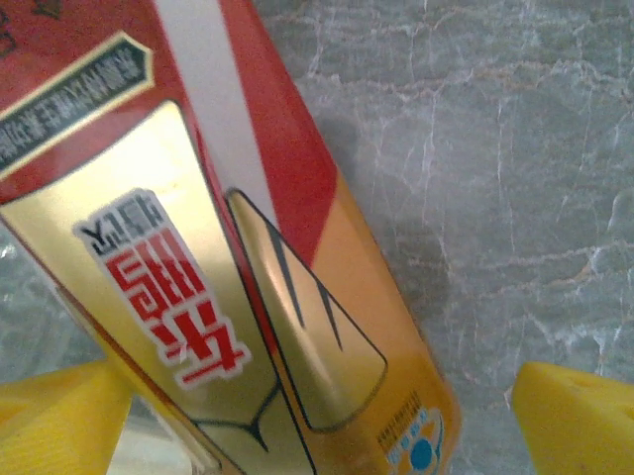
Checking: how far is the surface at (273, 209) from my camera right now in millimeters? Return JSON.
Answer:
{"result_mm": 69}
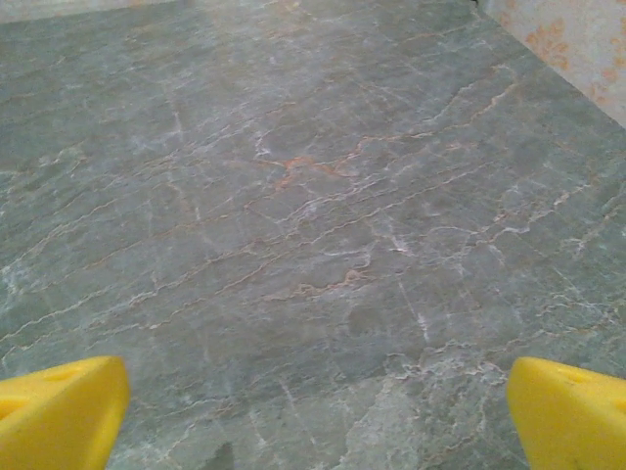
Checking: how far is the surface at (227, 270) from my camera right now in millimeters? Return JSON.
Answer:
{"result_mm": 181}
